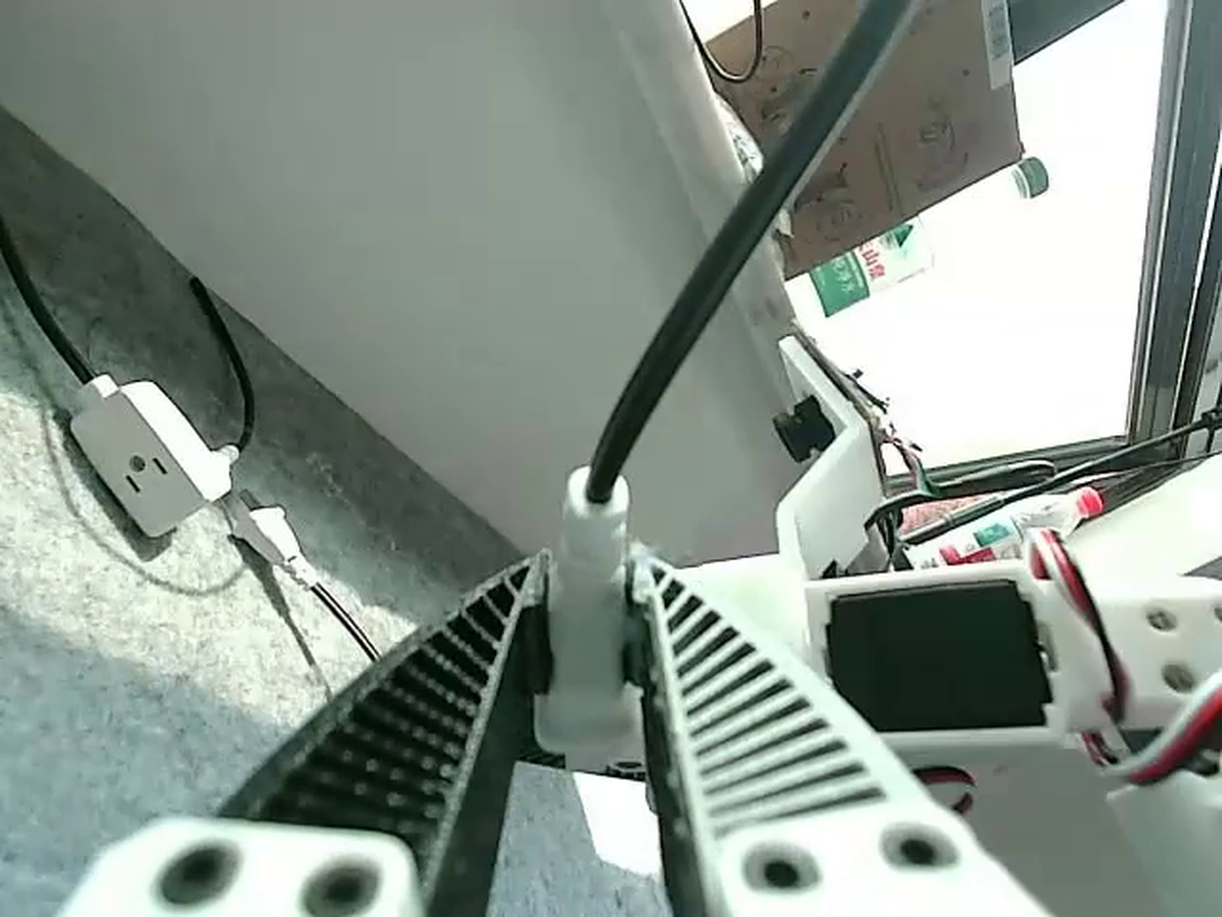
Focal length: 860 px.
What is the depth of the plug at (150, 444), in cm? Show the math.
Real size ~ 6.2 cm
Edges: (96, 376), (201, 507)
Size in the image = sqrt((201 - 96)**2 + (507 - 376)**2) = 168 px
Depth = focal length * real size / size in the image = 860 * 6.2 / 168 = 31.7 cm
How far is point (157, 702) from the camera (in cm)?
29.4
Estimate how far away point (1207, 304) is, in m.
0.794
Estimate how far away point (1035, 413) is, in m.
1.012
